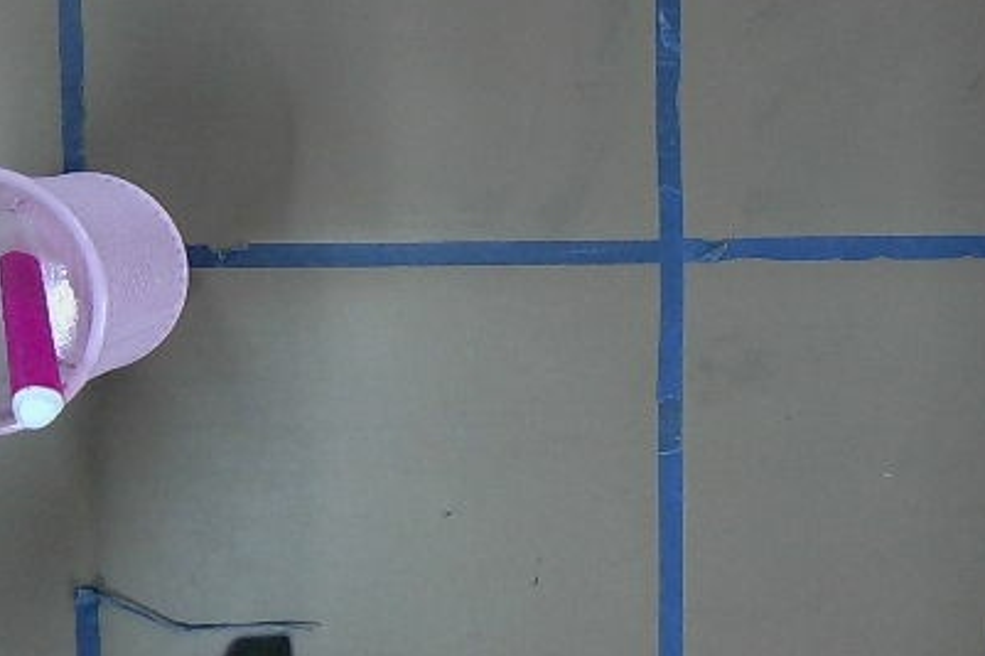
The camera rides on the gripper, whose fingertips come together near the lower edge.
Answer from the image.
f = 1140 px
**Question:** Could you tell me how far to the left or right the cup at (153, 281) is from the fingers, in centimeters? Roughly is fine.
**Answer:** Approximately 16 centimeters to the left.

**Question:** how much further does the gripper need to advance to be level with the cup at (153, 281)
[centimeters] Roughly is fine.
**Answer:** 27 centimeters forward.

